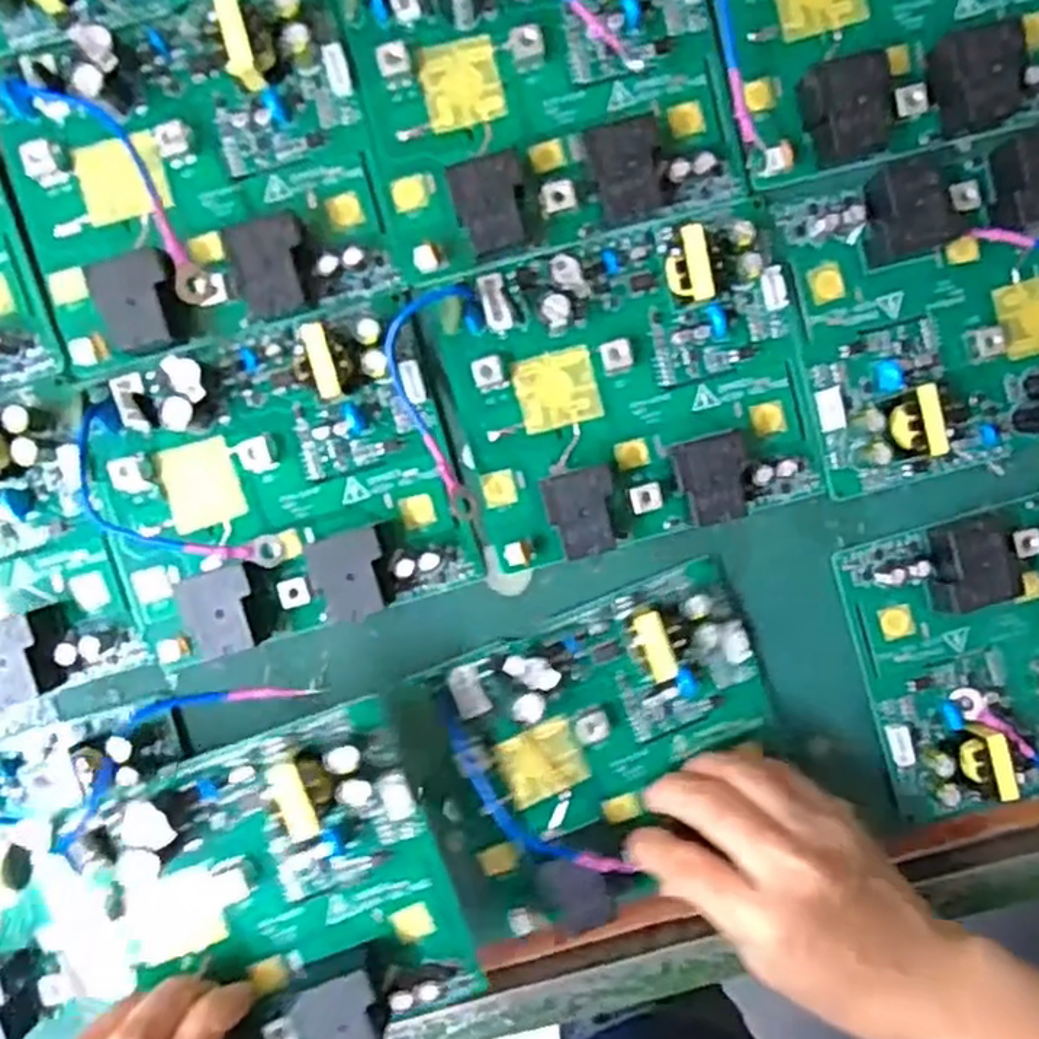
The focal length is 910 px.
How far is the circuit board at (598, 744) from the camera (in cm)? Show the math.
Endpoints: (460, 821), (766, 686)
Physical span ≈ 13.0 cm
Span in the image = √((766 - 460)² + (821 - 686)²) = 334 px
Depth = focal length × physical span / span in the image = 910 × 13.0 / 334 = 35.4 cm
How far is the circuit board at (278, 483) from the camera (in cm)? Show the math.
Endpoints: (86, 516), (441, 416)
Physical span ≈ 13.7 cm
Span in the image = √((441 - 86)² + (516 - 416)²) = 369 px
Depth = focal length × physical span / span in the image = 910 × 13.7 / 369 = 33.8 cm
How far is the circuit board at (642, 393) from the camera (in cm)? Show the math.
Endpoints: (448, 437), (793, 344)
Physical span ≈ 13.3 cm
Span in the image = √((793 - 448)² + (437 - 344)²) = 357 px
Depth = focal length × physical span / span in the image = 910 × 13.3 / 357 = 33.9 cm
